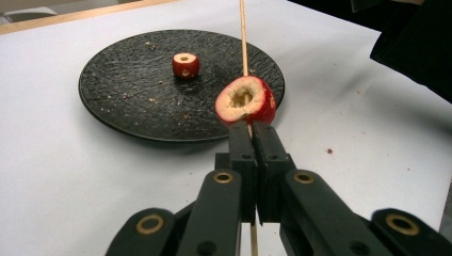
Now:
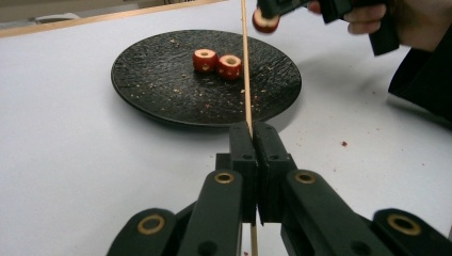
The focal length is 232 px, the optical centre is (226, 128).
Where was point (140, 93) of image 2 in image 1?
[111, 105]
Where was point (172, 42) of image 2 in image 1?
[147, 44]
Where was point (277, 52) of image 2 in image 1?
[259, 53]
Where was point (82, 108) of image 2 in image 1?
[48, 124]
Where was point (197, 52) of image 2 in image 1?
[176, 57]
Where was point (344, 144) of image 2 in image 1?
[330, 151]
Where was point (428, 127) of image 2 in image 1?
[412, 128]
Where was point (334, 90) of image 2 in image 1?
[318, 91]
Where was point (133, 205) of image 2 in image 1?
[105, 236]
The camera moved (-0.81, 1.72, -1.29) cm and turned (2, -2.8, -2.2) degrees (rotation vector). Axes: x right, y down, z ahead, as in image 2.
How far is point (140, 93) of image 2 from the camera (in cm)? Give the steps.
Same point in image 1: (111, 105)
Lens distortion: small
Without the rotation = (111, 105) rotated by (-2, 2.8, 2.2) degrees = (126, 110)
Parallax in y = 110 − 93 = 17 px
Pixels from centre = 110 − 128 = -18 px
Depth = (focal length × move down − pixels from centre × move ahead) ÷ parallax = (232 × 1.72 − (-18) × (-1.29)) ÷ 17 = (399.04 − 23.22) ÷ 17 = 375.82 ÷ 17 = 22.1 cm
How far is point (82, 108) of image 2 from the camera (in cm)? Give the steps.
Same point in image 1: (48, 124)
Lens distortion: small
Without the rotation = (48, 124) rotated by (-2, 2.8, 2.2) degrees = (66, 126)
Parallax in y = 126 − 108 = 18 px
Pixels from centre = 126 − 128 = -2 px
Depth = (focal length × move down − pixels from centre × move ahead) ÷ parallax = (232 × 1.72 − (-2) × (-1.29)) ÷ 18 = (399.04 − 2.58) ÷ 18 = 396.46 ÷ 18 = 22.0 cm
